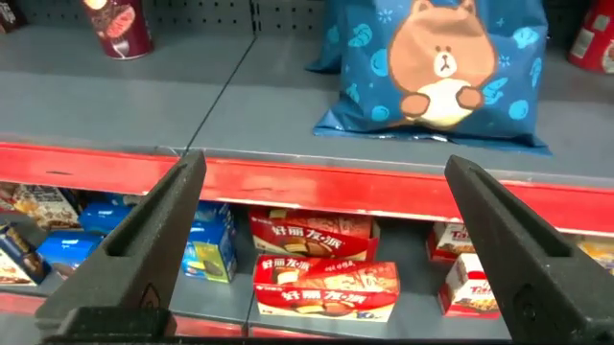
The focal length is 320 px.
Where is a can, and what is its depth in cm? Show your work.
Pixel: (116, 15)
Endpoints: (96, 32), (145, 19)
Span in pixels = √((145 − 96)² + (32 − 19)²) = 51 px
Actual span ≈ 6.4 cm
Distance from the camera = focal length × actual span / span in pixels = 320 × 6.4 / 51 = 40.2 cm
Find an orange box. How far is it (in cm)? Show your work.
Pixel: (336, 288)
Endpoints: (254, 284), (398, 292)
Span in pixels = √((398 − 254)² + (292 − 284)²) = 144 px
Actual span ≈ 24.3 cm
Distance from the camera = focal length × actual span / span in pixels = 320 × 24.3 / 144 = 54.0 cm
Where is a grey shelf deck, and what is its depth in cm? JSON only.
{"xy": [416, 322], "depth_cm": 58.6}
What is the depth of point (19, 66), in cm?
43.6
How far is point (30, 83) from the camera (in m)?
0.399
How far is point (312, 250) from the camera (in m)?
0.658
